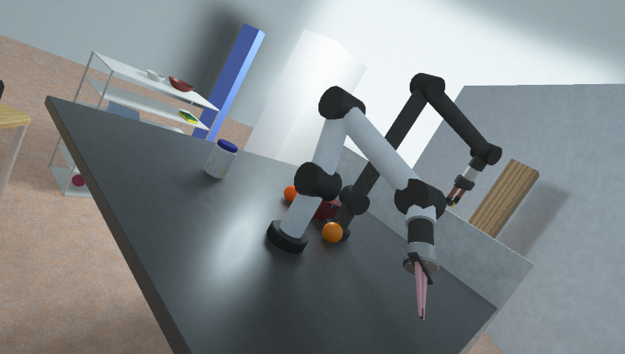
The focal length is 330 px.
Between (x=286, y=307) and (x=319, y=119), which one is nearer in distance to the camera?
(x=286, y=307)

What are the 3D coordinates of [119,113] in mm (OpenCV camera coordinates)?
(-1040, -343, 1797)

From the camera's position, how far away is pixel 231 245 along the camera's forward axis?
0.73 m

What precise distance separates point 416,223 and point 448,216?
0.92m

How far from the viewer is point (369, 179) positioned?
1.09 meters

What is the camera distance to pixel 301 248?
86.2 cm

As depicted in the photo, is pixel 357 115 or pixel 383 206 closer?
pixel 357 115

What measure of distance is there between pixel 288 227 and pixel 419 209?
0.33 metres

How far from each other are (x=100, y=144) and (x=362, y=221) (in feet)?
3.46

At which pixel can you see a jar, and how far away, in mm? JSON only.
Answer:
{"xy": [220, 159], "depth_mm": 1034}

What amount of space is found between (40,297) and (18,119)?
25.44 inches

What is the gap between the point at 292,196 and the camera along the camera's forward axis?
1.21m

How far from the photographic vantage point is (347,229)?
3.795ft

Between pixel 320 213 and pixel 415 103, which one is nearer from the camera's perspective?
pixel 415 103

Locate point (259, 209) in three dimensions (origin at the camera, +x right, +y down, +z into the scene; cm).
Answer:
(-16.0, 9.7, 101.4)

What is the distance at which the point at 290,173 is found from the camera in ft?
5.38

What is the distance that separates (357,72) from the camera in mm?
2702

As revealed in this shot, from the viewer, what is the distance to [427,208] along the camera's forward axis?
0.72 metres
